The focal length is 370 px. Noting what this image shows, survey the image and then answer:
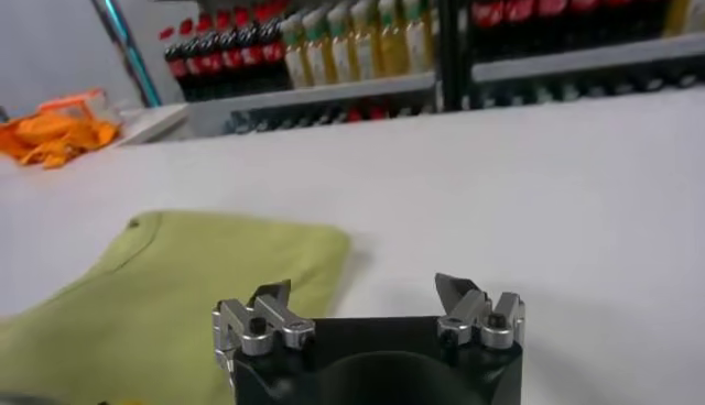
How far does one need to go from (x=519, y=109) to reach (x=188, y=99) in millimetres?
1123

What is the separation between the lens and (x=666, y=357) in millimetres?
206

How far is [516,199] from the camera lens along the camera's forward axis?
35.1cm

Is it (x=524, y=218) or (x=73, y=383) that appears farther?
(x=524, y=218)

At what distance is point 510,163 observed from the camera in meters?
0.40

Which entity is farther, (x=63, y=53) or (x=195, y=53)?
(x=63, y=53)

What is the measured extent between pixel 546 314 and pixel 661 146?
0.27 meters

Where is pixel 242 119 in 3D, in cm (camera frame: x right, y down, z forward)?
(-44.8, -34.5, 143.8)

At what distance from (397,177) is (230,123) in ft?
3.96

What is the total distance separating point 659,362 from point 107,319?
389mm

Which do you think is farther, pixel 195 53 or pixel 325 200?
pixel 195 53

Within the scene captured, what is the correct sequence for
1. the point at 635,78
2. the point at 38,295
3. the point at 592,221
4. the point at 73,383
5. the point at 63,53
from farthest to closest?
the point at 63,53, the point at 635,78, the point at 38,295, the point at 592,221, the point at 73,383

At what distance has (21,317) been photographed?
31.5 centimetres

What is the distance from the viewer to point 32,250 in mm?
456

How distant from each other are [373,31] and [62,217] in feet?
2.77

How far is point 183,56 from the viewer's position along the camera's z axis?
1.17 meters

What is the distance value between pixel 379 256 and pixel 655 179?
0.27m

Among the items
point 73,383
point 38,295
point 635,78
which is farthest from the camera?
point 635,78

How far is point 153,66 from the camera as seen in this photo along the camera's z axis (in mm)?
1859

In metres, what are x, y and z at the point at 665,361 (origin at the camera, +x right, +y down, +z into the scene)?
(0.174, 0.087, 0.205)

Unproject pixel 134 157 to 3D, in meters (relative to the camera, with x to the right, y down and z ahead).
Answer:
(-0.412, -0.091, 0.674)

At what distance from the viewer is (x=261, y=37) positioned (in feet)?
3.53

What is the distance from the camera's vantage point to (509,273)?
278 millimetres
